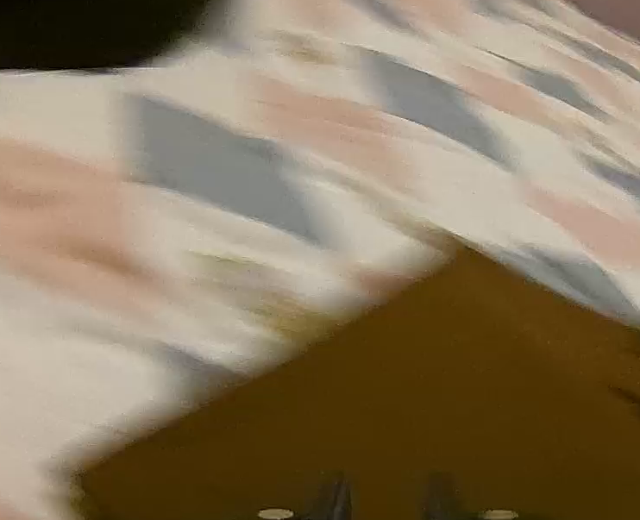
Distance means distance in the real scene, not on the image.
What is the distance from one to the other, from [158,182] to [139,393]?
6.01 inches

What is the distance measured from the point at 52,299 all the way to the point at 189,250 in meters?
0.079

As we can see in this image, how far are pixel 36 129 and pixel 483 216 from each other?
0.309 metres

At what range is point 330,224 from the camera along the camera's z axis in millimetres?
384

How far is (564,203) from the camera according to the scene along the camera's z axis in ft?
1.546

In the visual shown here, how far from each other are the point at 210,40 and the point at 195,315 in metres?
0.311

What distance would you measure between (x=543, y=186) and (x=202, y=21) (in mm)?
315

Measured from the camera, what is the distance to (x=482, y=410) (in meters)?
0.277

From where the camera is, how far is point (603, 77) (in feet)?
2.499

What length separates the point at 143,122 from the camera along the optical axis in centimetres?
41.7

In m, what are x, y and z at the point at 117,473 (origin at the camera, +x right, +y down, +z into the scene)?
(-0.080, 0.079, 0.228)

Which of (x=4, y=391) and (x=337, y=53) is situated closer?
(x=4, y=391)

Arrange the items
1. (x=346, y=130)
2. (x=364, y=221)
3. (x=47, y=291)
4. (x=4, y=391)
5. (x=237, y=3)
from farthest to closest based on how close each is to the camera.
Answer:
(x=237, y=3) → (x=346, y=130) → (x=364, y=221) → (x=47, y=291) → (x=4, y=391)

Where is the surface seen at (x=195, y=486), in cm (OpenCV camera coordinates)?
(-4.8, 8.4, 22.7)

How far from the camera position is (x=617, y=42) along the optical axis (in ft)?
3.086

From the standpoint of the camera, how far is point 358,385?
27.9cm

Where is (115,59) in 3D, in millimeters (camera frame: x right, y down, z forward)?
(-158, -155, 457)

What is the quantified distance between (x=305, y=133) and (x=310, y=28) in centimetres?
19.9

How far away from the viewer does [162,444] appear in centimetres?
24.1

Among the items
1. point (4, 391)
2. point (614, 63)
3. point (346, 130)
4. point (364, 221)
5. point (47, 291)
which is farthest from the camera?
point (614, 63)

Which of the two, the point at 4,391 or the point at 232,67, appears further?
the point at 232,67

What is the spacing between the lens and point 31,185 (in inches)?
14.02

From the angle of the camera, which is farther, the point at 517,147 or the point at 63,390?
the point at 517,147
